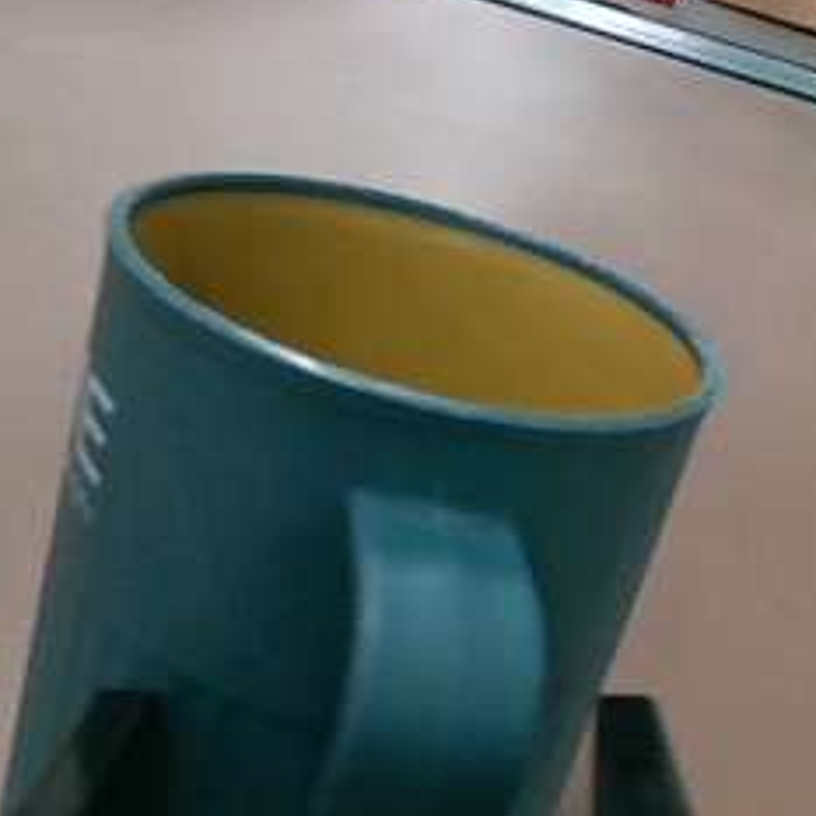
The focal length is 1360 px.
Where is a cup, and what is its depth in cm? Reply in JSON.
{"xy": [383, 439], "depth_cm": 13.2}
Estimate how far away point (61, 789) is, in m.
0.13
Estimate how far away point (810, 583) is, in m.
0.34
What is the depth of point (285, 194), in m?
0.18
